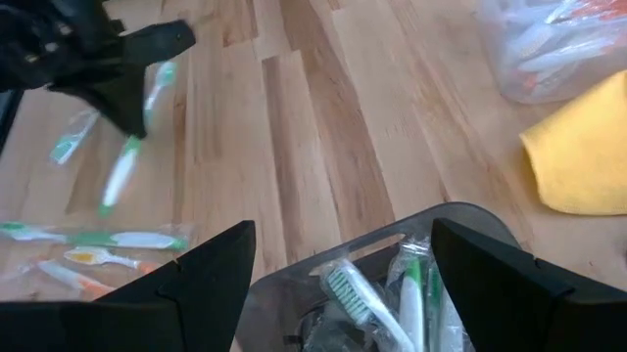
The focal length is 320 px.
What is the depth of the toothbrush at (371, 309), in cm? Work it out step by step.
True size ≈ 1.7 cm
Edge pixels: (355, 324), (381, 301)
Size in pixels = √((381 − 355)² + (324 − 301)²) = 35 px
Distance from the camera = focal length × true size ÷ size in pixels = 320 × 1.7 ÷ 35 = 15.5 cm
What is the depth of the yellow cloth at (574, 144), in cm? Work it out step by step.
True size ≈ 7.8 cm
Edge pixels: (574, 100), (574, 213)
Size in pixels = 213 − 100 = 113 px
Distance from the camera = focal length × true size ÷ size in pixels = 320 × 7.8 ÷ 113 = 22.1 cm
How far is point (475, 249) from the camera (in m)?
0.08
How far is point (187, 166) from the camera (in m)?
0.30
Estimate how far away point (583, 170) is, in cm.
21.2
